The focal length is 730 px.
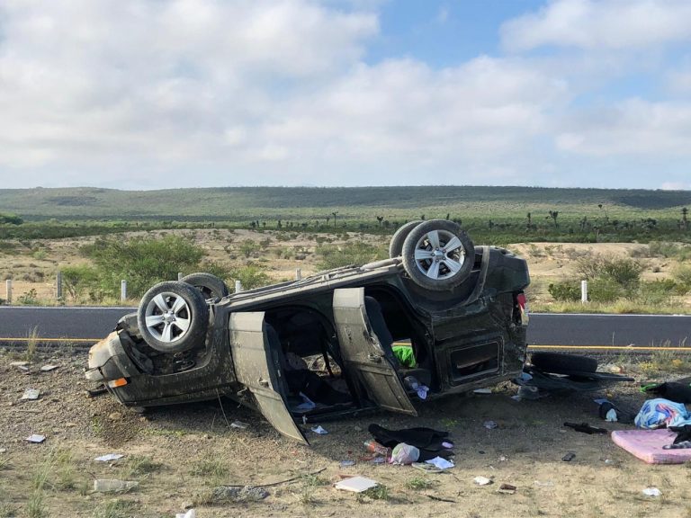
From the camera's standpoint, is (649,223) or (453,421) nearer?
(453,421)

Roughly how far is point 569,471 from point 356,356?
2114mm

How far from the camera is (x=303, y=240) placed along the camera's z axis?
63938mm

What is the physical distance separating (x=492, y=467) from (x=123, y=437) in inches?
144

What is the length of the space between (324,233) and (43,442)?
2628 inches

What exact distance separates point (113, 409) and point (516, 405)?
14.7 feet

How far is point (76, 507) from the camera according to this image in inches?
209

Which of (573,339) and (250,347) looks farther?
(573,339)

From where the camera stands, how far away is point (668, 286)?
23391 millimetres

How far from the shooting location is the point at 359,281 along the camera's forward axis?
712cm

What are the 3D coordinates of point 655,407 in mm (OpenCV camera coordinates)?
(3194, 1534, 7531)

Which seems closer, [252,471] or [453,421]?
[252,471]

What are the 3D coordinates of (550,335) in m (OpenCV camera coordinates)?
(3.89, 1.46, 13.90)

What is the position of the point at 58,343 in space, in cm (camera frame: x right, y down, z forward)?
(-460, 136, 1169)

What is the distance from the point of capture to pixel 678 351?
38.4 ft

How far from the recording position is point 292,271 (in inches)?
1369

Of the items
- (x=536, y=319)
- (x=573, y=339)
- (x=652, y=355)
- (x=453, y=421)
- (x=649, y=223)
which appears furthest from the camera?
(x=649, y=223)

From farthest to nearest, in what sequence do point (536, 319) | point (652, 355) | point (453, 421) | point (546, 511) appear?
point (536, 319) → point (652, 355) → point (453, 421) → point (546, 511)

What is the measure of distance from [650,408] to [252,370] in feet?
13.6

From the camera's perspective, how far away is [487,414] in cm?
792

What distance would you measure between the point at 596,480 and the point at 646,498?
1.67 ft

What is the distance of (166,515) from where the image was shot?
5180mm

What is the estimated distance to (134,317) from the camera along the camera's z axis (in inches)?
297
